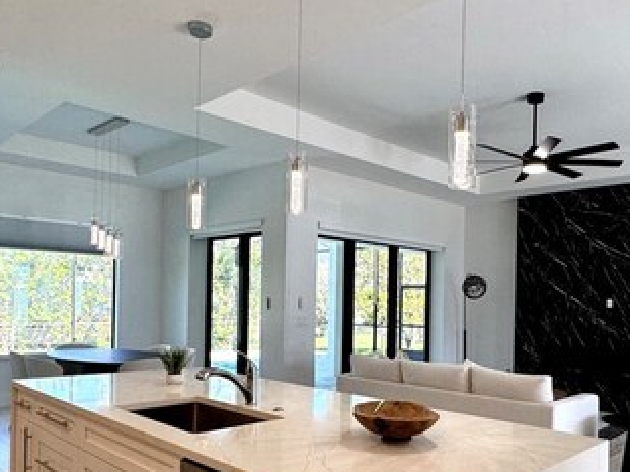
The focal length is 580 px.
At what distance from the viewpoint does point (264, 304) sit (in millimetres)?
6497

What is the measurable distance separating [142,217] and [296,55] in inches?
201

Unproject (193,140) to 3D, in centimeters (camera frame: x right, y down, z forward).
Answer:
(-124, -97, 665)

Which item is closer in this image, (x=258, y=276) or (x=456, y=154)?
(x=456, y=154)

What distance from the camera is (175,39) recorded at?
355 cm

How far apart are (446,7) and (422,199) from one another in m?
4.55

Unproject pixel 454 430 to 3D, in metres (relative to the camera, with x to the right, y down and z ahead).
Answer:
(0.51, 0.71, 1.97)

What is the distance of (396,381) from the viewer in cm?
452

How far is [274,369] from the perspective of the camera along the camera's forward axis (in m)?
6.22

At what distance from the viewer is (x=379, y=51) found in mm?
4163

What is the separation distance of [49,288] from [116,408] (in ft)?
18.5

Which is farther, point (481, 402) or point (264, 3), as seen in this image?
point (481, 402)

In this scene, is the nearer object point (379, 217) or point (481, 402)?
point (481, 402)

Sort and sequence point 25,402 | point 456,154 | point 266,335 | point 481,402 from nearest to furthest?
1. point 456,154
2. point 25,402
3. point 481,402
4. point 266,335

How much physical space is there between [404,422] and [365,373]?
3.16 metres

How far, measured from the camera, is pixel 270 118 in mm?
5274

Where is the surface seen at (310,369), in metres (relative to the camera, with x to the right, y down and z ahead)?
(-0.01, 1.51, 6.37)

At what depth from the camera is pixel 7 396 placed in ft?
23.0

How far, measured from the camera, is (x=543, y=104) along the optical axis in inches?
189

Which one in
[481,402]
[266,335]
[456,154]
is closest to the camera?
[456,154]

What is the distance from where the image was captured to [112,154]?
24.3 feet

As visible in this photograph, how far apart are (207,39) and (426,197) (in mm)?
4916

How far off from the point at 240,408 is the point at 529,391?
2131 mm
